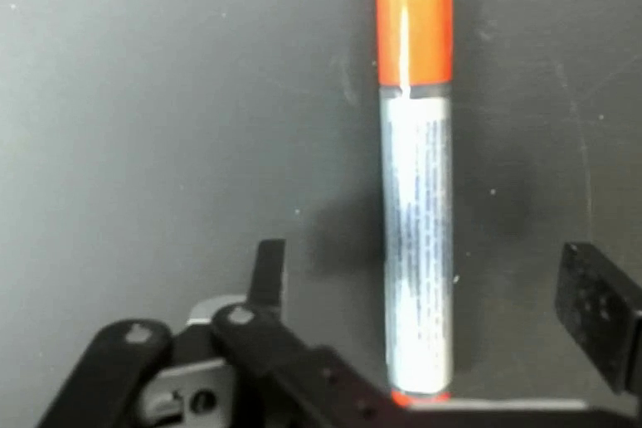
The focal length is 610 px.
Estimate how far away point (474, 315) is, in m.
0.184
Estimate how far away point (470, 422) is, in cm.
9.2
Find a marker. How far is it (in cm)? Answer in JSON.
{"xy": [418, 190], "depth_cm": 15.5}
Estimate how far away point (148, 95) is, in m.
0.167
